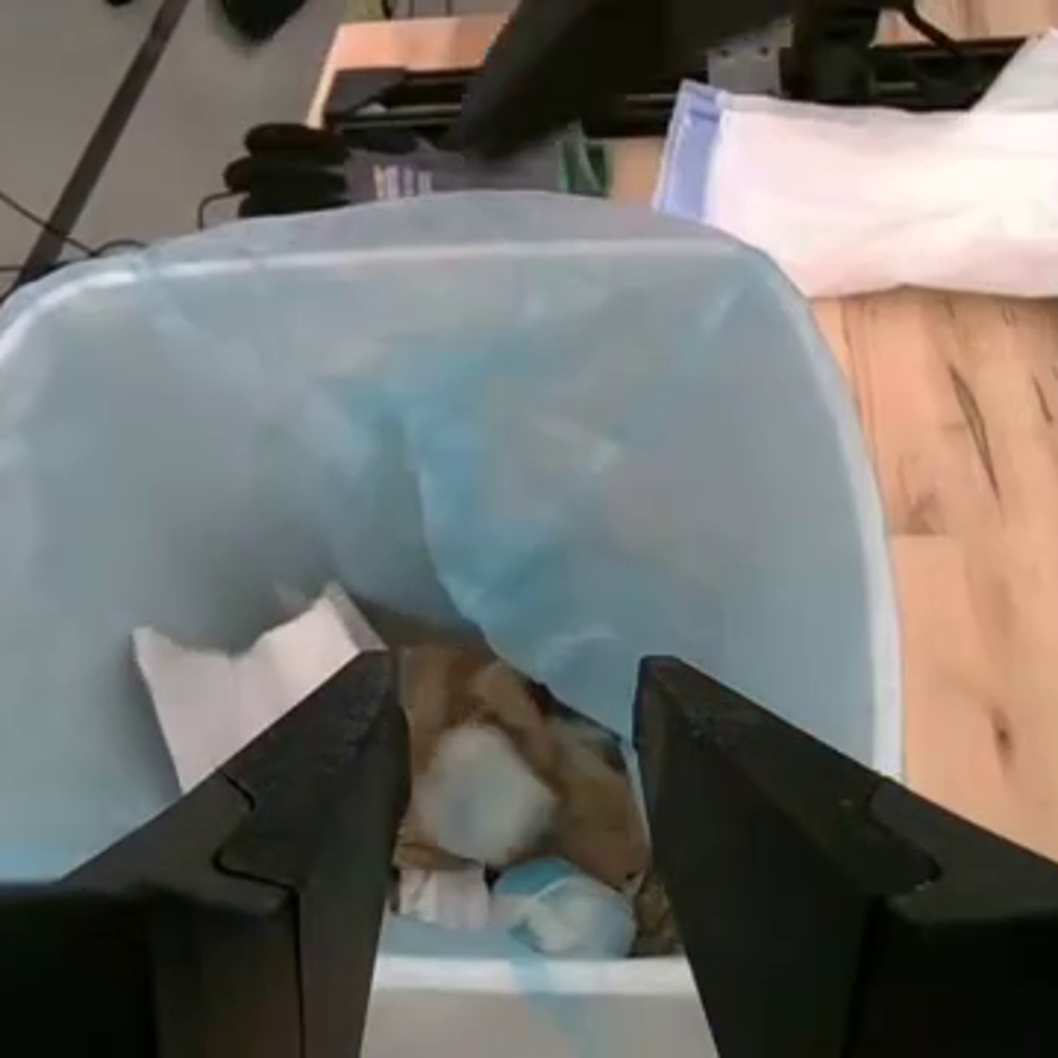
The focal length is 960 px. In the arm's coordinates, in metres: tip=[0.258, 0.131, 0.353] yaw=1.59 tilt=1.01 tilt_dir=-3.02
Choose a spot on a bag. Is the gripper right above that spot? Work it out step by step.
Bag: pixel (377, 383)
Spot straight below the gripper: below the picture
Offset right in the picture ~ -0.045 m
Offset up in the picture ~ 0.154 m
Picture right, in the arm's axes = (cos(yaw), sin(yaw)) = (cos(1.59), sin(1.59)) = (-0.019, 1.000)
Picture up, in the arm's axes = (-sin(yaw), cos(yaw)) = (-1.000, -0.019)
Move = offset right * picture right + offset up * picture up = -0.045 * (-0.019, 1.000) + 0.154 * (-1.000, -0.019) = (-0.153, -0.048) m
Goal = tip + move = (0.258, 0.131) + (-0.153, -0.048) = (0.105, 0.083) m
Distance to move = sqrt((-0.153)**2 + (-0.048)**2) = 0.160 m
Lined up (within 0.02 m)? 0.160 >= 0.02, so no
